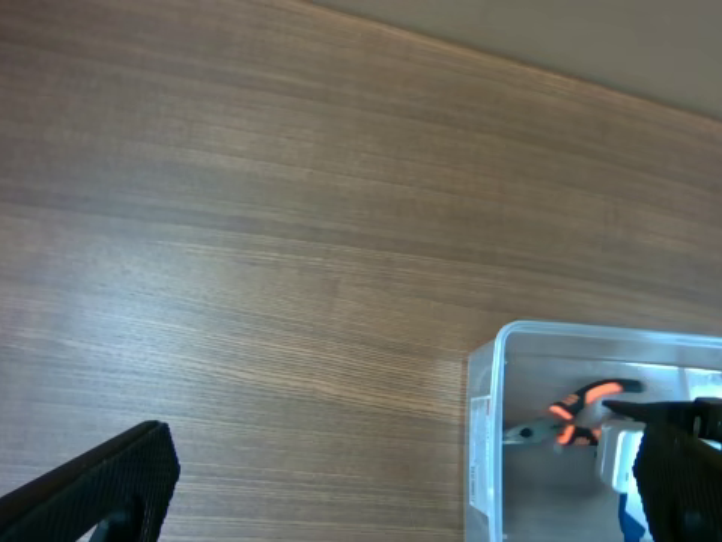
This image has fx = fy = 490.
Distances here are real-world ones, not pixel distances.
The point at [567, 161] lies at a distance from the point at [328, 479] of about 38.1 centimeters.
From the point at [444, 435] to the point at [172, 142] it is 34.9 centimeters.
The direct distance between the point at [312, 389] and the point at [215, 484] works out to 9.8 centimeters.
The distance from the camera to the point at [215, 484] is 38.1 centimeters.
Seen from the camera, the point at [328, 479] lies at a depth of 38.9 centimeters.
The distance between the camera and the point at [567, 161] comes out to 48.9 centimeters.
